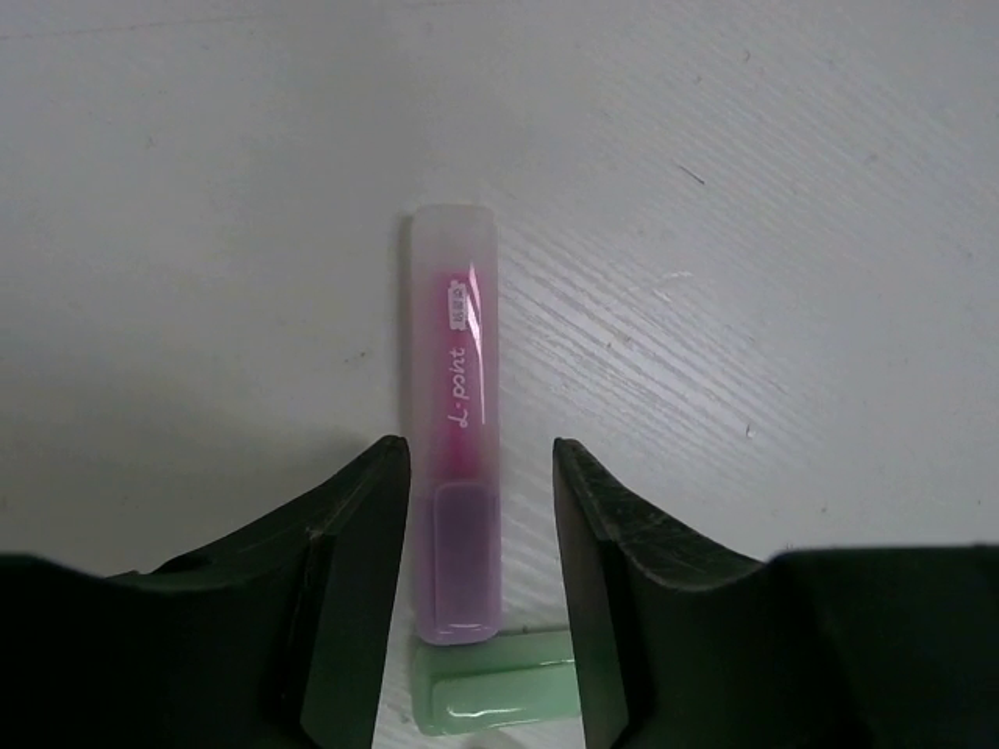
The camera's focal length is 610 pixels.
> If the photo is cropped starting at the upper edge, would the green highlighter seen at (511,679) be removed before the pink marker seen at (453,264)? Answer in JSON.
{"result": "no"}
> Reading the picture downward from its upper edge, which comes last, the green highlighter seen at (511,679) or the pink marker seen at (453,264)? Answer in JSON.
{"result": "the green highlighter"}
